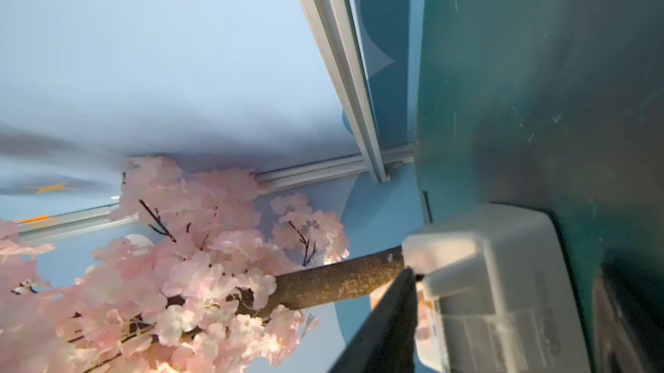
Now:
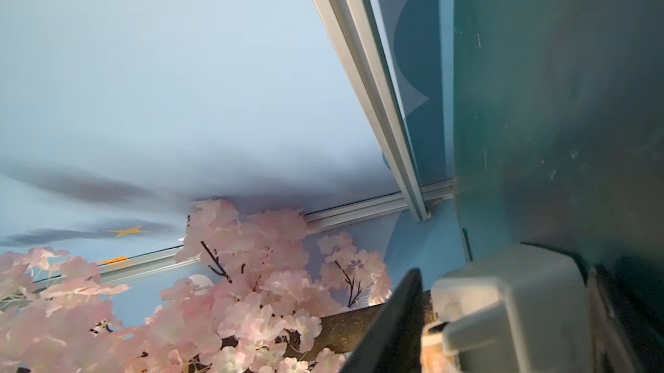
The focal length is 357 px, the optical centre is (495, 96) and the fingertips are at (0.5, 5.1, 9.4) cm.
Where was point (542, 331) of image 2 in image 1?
[518, 278]
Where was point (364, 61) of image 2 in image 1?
[330, 17]
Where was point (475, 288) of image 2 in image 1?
[450, 242]
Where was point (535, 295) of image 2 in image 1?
[511, 246]
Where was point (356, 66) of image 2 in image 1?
[321, 22]
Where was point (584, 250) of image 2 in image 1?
[559, 207]
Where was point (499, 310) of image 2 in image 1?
[477, 260]
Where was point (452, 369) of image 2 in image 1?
[431, 313]
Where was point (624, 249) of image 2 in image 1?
[601, 206]
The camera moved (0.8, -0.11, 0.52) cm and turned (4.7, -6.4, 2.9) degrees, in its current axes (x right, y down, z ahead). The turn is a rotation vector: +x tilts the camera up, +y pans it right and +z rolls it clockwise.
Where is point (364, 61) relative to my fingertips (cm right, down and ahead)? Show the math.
Match in image 1: (330, 17)
Lens distortion: small
Corrected for the turn = (330, 17) rotated by (-4.7, 6.4, -2.9) degrees = (375, 57)
Parallax in x = 375 − 364 = 11 px
Pixels from centre = 375 − 495 = -120 px
Depth = (focal length × move right − pixels from centre × move ahead) ÷ parallax = (357 × 0.8 − (-120) × 0.52) ÷ 11 = (285.6 − (-62.4)) ÷ 11 = 348 ÷ 11 = 31.6 cm
Right of the camera ≈ -11.6 cm
Down from the camera ≈ -2.9 cm
Offset = (right, down, depth) − fingertips = (-11.6, -2.9, 31.6) − (0.5, 5.1, 9.4) = (-12.1, -8.0, 22.2) cm
If I closed now, would that point be between the fingertips? no
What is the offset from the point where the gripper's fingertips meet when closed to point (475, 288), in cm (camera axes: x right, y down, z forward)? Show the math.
Match in image 1: (450, 242)
Lens distortion: small
Corrected for the turn = (450, 242) rotated by (-4.7, 6.4, -2.9) degrees = (498, 277)
Parallax in x = 498 − 475 = 23 px
Pixels from centre = 498 − 495 = 3 px
Depth = (focal length × move right − pixels from centre × move ahead) ÷ parallax = (357 × 0.8 − 3 × 0.52) ÷ 23 = (285.6 − 1.56) ÷ 23 = 284.04 ÷ 23 = 12.3 cm
Right of the camera ≈ -0.7 cm
Down from the camera ≈ 6.2 cm
Offset = (right, down, depth) − fingertips = (-0.7, 6.2, 12.3) − (0.5, 5.1, 9.4) = (-1.2, 1.1, 2.9) cm
If I closed now, would that point be between the fingertips? no
